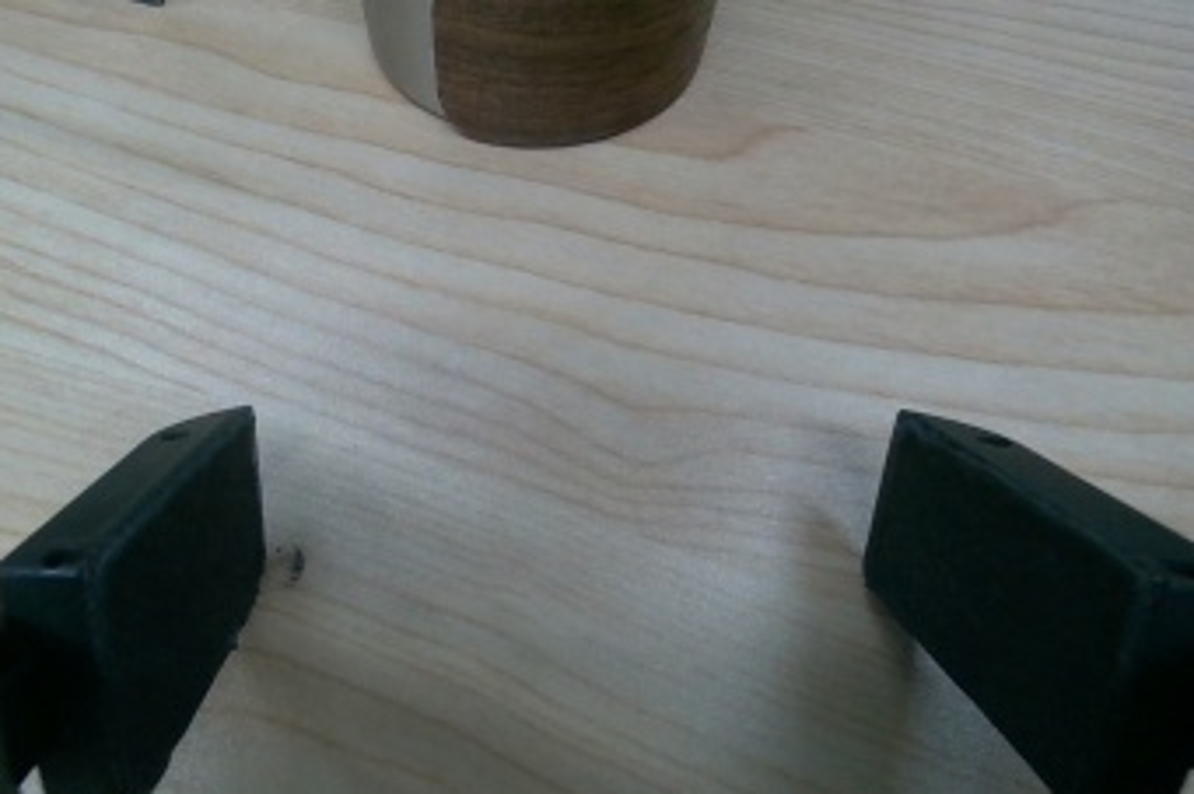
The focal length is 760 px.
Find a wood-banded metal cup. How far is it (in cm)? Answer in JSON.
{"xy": [537, 71], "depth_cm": 12.4}
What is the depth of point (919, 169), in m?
0.136
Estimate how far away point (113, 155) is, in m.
0.139
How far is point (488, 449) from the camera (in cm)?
11.1
